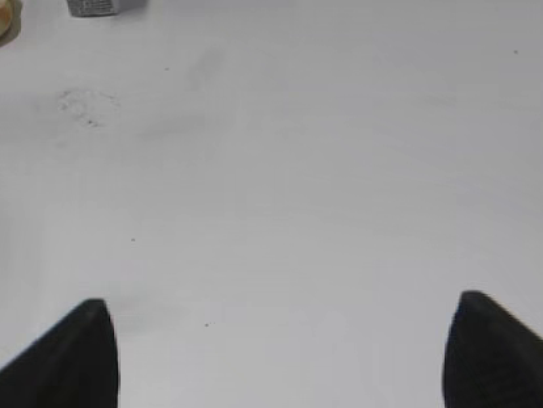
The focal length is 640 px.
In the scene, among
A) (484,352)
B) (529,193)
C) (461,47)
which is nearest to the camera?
(484,352)

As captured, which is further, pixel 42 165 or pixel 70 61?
pixel 70 61

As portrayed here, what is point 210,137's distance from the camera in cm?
45.2

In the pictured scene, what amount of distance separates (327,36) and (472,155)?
0.526ft

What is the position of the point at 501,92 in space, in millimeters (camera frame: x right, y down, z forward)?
(168, -81, 467)

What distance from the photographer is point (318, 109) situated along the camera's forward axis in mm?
464

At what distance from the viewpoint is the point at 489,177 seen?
0.417 m

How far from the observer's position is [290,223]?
0.401 meters

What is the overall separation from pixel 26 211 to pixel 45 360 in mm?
345

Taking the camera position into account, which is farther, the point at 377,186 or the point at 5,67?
the point at 5,67

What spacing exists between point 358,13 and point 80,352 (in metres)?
0.477

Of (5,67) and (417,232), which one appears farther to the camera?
(5,67)

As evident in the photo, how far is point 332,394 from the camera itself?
32.8cm

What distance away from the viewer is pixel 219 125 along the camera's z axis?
459 mm

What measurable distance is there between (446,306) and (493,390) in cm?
27.0

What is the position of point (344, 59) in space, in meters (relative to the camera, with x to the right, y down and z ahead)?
(0.056, -0.111, 0.497)

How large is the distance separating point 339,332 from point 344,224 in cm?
7.5

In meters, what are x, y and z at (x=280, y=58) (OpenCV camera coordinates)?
(0.007, -0.113, 0.501)

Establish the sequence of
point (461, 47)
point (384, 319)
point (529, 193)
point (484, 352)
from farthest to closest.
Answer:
point (461, 47), point (529, 193), point (384, 319), point (484, 352)

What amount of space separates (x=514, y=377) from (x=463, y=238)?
0.309 m

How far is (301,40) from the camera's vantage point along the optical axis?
0.514 m

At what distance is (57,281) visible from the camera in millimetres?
381

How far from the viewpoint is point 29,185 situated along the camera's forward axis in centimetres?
43.0
